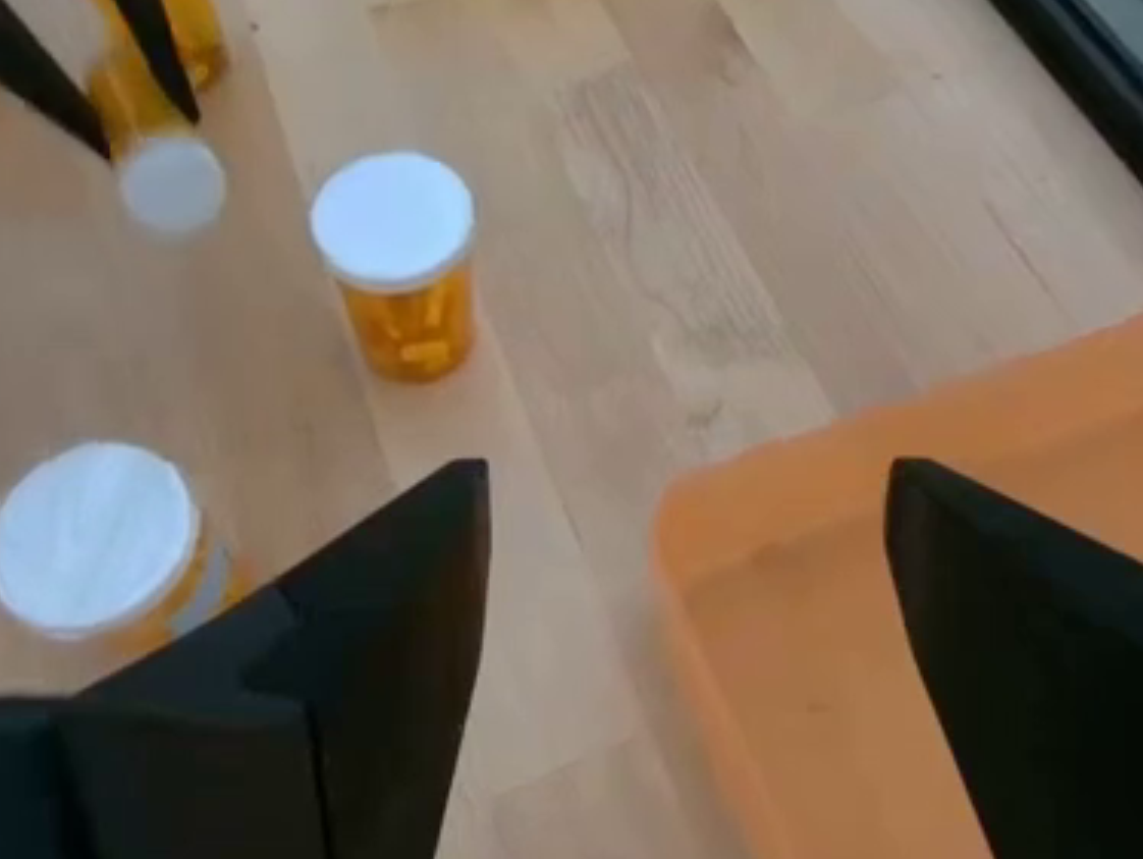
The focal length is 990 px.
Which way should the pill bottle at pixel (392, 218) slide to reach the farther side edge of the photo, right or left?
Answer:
Right.
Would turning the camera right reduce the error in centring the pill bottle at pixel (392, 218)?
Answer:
No.
